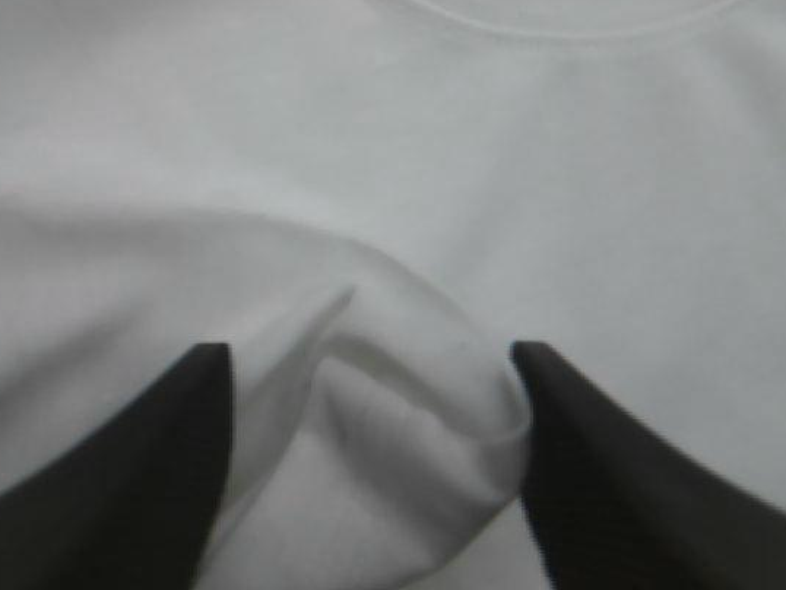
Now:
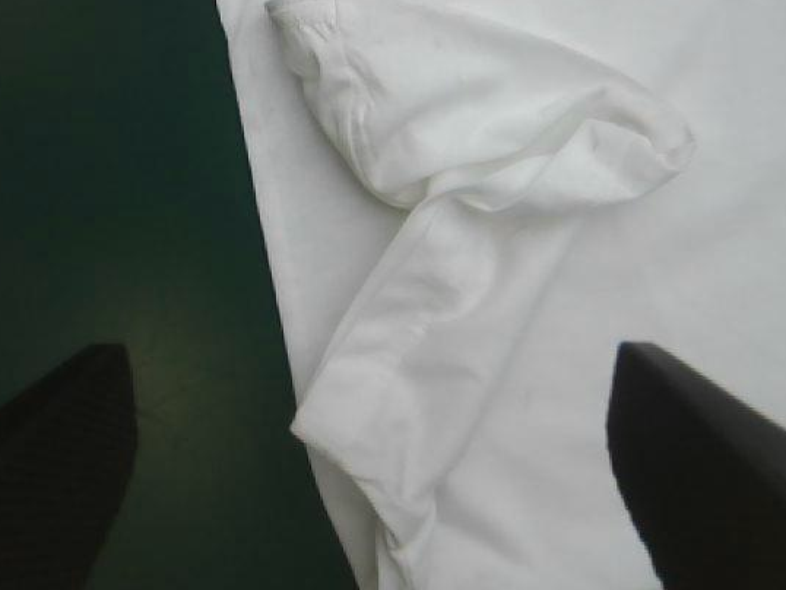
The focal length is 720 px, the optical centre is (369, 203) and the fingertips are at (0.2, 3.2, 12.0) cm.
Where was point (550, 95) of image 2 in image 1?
[242, 325]
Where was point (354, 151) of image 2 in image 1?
out of view
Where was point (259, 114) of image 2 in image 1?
out of view
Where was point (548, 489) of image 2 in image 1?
out of view
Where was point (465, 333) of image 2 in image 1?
out of view
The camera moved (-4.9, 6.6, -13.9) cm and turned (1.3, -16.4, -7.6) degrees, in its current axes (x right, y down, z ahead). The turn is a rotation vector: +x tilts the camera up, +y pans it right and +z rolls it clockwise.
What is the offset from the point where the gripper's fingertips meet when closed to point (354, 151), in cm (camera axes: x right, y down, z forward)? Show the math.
In image 1: out of view, so can't triangulate
Depth by eye ≈ 25.4 cm
Right of the camera = (x - centre x) × depth / focal length = (354 - 369) × 25.4 / 720 = -0.5 cm
Down from the camera = (y - centre y) × depth / focal length = (151 - 203) × 25.4 / 720 = -1.8 cm
From the fingertips = (right, down, depth) - fingertips = (-0.5, -1.8, 25.4) - (0.2, 3.2, 12.0) = (-0.7, -5.0, 13.4) cm
Between the fingers? no
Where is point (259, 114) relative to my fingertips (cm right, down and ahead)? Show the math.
In image 1: out of view, so can't triangulate
Depth by eye ≈ 28.6 cm
Right of the camera = (x - centre x) × depth / focal length = (259 - 369) × 28.6 / 720 = -4.4 cm
Down from the camera = (y - centre y) × depth / focal length = (114 - 203) × 28.6 / 720 = -3.5 cm
From the fingertips = (right, down, depth) - fingertips = (-4.4, -3.5, 28.6) - (0.2, 3.2, 12.0) = (-4.6, -6.7, 16.6) cm
Between the fingers? no
